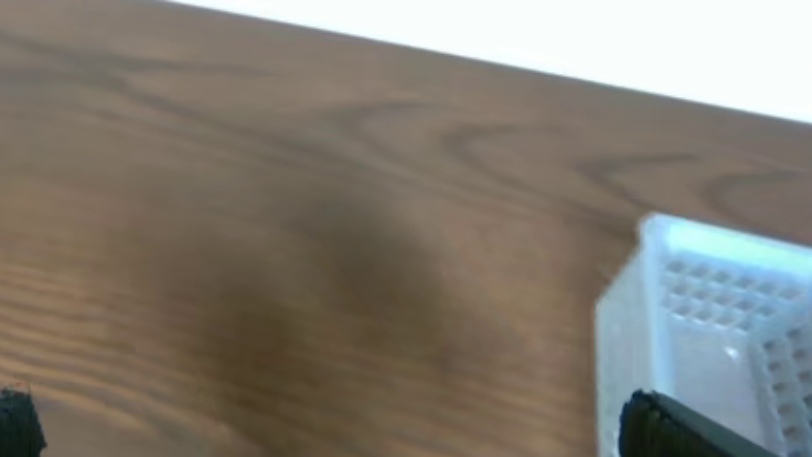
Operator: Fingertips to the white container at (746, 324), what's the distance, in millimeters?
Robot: 398 millimeters
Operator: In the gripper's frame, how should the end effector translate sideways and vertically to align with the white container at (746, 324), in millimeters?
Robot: right 266 millimeters, then down 164 millimeters
